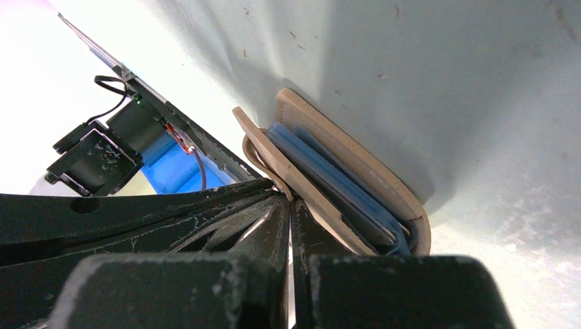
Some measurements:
Prompt: camera distance: the spot at (235,216) less than the spot at (164,44)? Return JSON.
Response: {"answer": true}

Prompt: please estimate depth for the spot at (240,208)
In centimeters, please. Return JSON.
Response: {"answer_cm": 13.2}

Prompt: Identify the one closer to the camera: the spot at (353,214) or the spot at (161,155). Return JSON.
Response: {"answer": "spot at (353,214)"}

Prompt: between the spot at (374,138) and the spot at (322,227) which is further from camera
Return JSON.
Response: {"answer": "spot at (322,227)"}

Prompt: How far is the spot at (353,214) away from the spot at (164,44)? In centimeters, please. Return JSON.
Response: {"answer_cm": 14.1}

Prompt: Between the spot at (322,227) and the spot at (161,155), what's the distance? In centimeters, please. Return JSON.
Response: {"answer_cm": 63.1}

